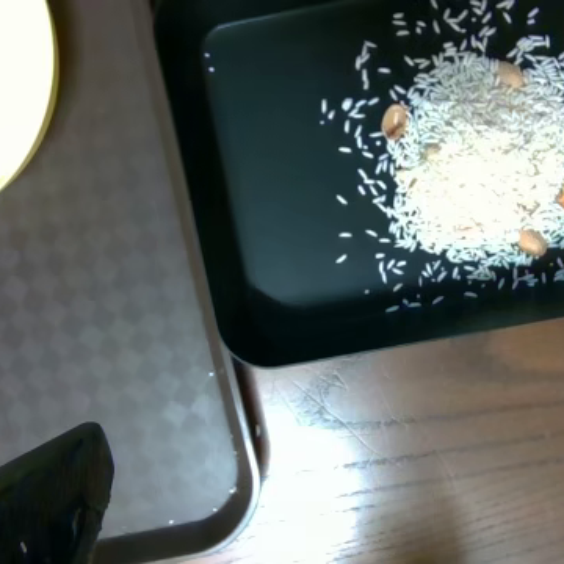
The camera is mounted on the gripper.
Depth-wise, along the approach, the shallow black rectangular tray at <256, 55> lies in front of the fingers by 21.9 centimetres.
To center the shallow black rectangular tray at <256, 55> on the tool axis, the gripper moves 5.1 centimetres left and 6.8 centimetres up.
